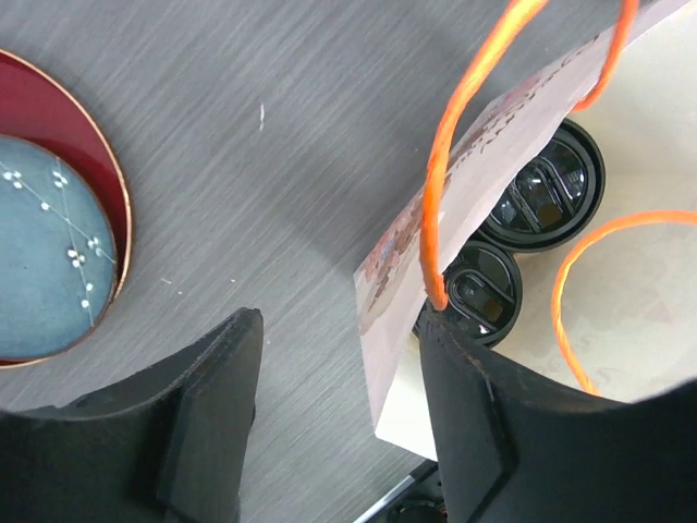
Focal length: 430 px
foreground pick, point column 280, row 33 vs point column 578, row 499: point column 578, row 499
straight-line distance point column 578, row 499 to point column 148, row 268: 436 mm
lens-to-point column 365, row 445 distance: 467 mm
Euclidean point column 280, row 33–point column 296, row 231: 179 mm
